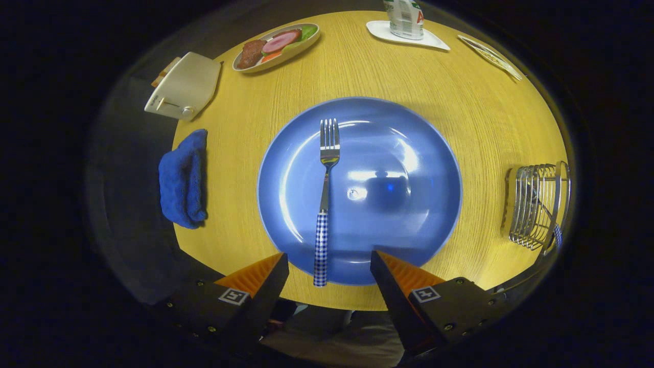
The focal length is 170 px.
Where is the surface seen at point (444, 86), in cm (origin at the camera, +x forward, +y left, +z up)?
(13.7, -14.9, 15.6)

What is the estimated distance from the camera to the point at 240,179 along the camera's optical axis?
0.218 meters

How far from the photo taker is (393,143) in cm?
15.5

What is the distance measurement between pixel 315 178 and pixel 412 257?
139 millimetres

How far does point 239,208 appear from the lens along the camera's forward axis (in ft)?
0.720

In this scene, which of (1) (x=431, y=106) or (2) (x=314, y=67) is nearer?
(1) (x=431, y=106)

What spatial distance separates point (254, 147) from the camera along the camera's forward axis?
211 mm

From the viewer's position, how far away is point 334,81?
0.179 metres

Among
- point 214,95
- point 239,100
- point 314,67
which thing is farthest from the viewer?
point 214,95

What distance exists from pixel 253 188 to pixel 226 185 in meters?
0.062

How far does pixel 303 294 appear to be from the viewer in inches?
7.62

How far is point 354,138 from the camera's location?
0.167 meters

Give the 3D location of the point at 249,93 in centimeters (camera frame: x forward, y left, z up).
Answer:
(22.5, 14.5, 20.0)

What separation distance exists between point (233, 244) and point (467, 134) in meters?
0.372

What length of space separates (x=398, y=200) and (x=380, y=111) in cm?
10.5

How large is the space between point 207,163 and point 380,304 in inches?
15.11

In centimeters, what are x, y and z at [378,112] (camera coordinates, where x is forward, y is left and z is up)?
(15.0, -4.9, 9.2)

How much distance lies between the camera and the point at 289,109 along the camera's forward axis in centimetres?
19.7

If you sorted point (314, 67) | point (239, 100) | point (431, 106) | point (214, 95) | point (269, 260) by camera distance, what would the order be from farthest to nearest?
point (214, 95) → point (239, 100) → point (314, 67) → point (431, 106) → point (269, 260)

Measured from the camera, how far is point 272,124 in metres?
0.204

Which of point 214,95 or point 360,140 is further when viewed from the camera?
point 214,95

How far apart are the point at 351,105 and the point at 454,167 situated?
0.123 meters
